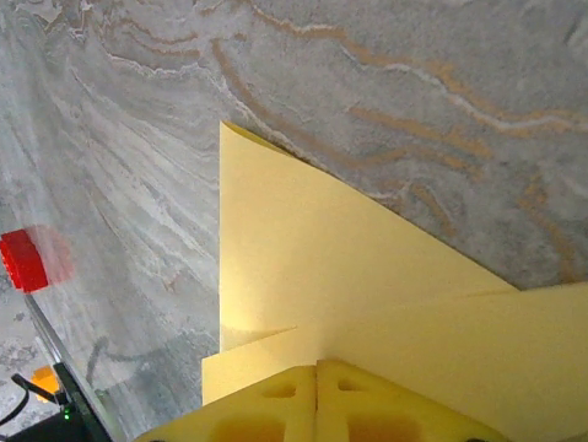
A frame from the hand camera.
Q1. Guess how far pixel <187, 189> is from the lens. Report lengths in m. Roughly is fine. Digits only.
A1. 0.12

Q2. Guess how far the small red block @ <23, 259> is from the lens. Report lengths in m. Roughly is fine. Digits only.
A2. 0.41

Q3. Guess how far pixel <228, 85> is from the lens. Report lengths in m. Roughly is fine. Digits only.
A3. 0.09

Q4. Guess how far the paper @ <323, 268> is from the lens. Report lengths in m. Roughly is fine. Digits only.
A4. 0.08

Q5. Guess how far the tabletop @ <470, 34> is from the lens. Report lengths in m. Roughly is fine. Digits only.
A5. 0.05

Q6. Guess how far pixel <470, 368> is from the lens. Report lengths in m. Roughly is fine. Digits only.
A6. 0.07

